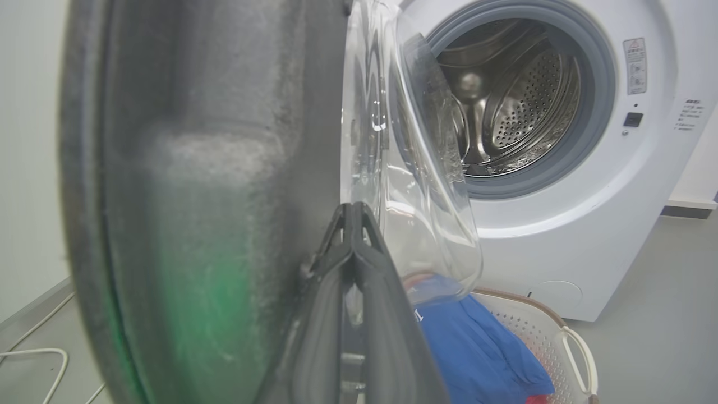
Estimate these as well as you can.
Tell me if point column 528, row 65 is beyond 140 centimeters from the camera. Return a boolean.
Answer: false
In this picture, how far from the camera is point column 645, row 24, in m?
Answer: 0.357 meters
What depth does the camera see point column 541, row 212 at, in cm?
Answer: 52.5 centimeters
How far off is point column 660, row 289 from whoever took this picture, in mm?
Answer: 701 millimeters
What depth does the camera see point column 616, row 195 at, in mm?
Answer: 458 millimeters
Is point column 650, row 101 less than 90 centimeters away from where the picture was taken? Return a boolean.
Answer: true
